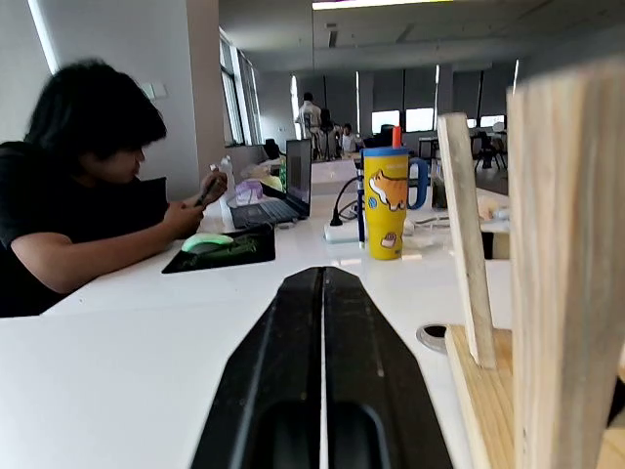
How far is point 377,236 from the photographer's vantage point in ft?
1.94

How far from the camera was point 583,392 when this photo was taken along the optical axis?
9.3cm

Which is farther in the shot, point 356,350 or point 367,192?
point 367,192

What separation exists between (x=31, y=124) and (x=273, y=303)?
94.9 cm

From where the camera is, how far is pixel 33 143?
26.41 inches

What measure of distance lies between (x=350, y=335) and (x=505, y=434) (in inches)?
7.17

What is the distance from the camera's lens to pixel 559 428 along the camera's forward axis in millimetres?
98

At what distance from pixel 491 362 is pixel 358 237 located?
495mm

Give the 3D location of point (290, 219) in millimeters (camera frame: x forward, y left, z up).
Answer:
(944, 92, 116)

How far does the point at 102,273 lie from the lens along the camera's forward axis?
62.8 centimetres

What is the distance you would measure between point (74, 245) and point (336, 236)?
552mm

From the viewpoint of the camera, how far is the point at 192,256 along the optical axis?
2.298ft

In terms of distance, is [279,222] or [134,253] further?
[279,222]

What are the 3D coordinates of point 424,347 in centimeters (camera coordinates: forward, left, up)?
(34.0, -12.1, -10.5)

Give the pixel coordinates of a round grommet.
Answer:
(436, 338)

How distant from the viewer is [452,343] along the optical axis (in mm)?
262

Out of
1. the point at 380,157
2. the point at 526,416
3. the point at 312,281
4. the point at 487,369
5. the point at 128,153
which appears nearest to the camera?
the point at 312,281

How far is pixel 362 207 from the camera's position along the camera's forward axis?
636mm

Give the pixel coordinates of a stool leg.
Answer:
(564, 283)
